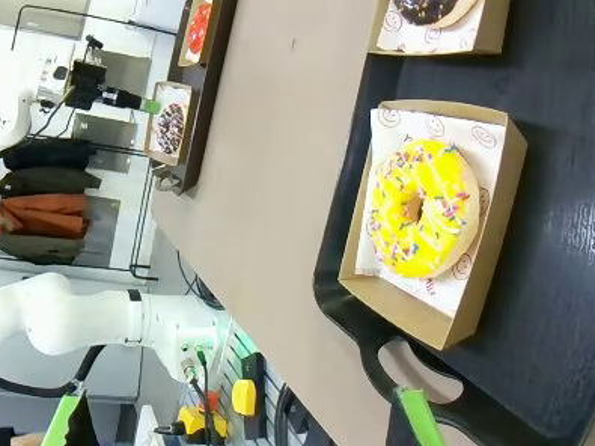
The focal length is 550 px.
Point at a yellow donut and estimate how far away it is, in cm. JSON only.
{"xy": [424, 222], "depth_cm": 33.3}
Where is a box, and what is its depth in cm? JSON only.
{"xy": [433, 327], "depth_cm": 32.6}
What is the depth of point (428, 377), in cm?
35.1
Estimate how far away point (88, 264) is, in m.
4.466
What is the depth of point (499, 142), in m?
0.285
